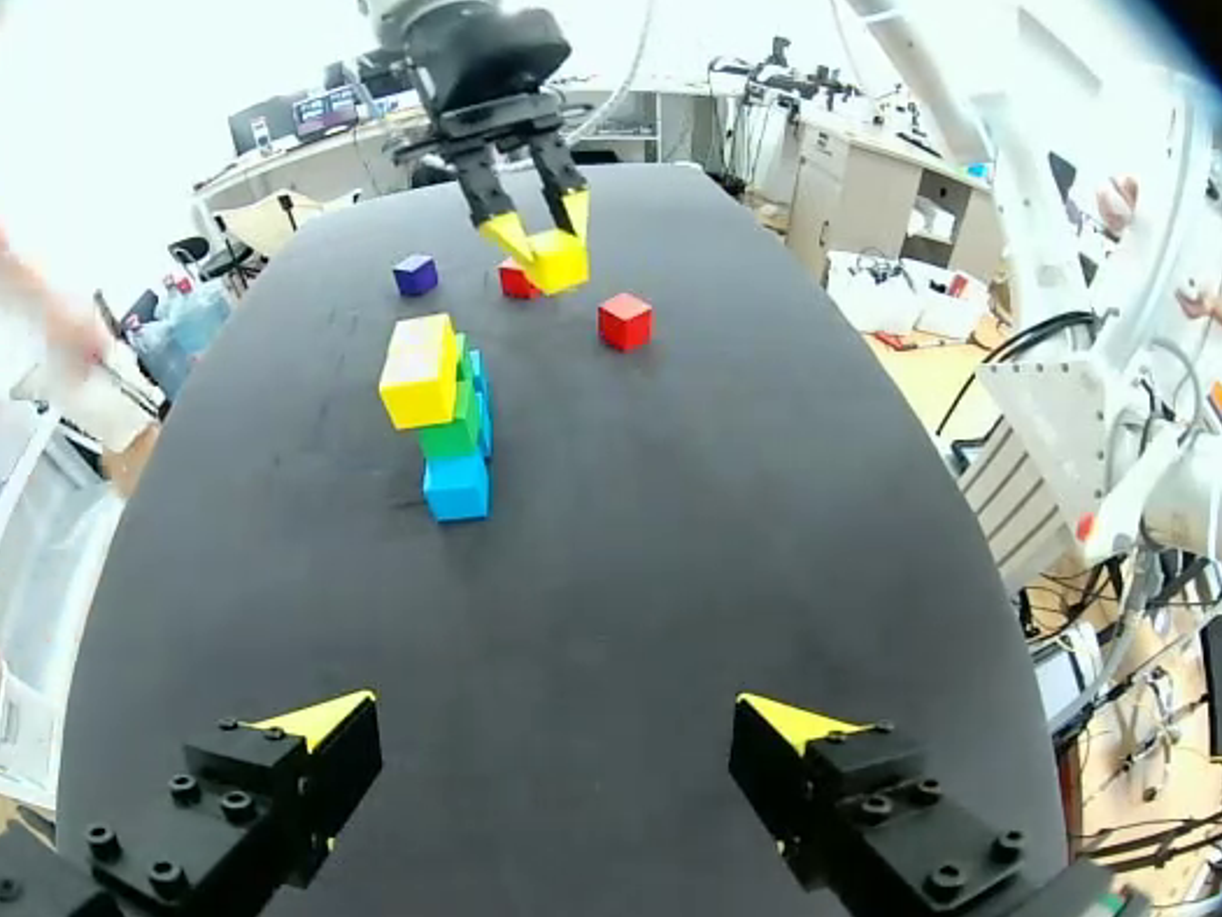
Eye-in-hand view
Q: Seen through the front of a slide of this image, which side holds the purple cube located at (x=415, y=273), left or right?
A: left
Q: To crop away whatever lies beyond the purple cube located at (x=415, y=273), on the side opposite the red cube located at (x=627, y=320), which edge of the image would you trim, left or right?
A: left
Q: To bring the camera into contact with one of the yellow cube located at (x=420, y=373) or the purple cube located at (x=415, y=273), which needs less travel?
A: the yellow cube
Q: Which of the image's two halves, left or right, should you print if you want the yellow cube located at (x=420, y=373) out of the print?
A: right
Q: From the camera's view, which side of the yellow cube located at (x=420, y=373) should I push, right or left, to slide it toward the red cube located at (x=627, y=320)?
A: left
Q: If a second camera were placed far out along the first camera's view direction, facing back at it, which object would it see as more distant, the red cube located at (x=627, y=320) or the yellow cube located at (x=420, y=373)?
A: the yellow cube
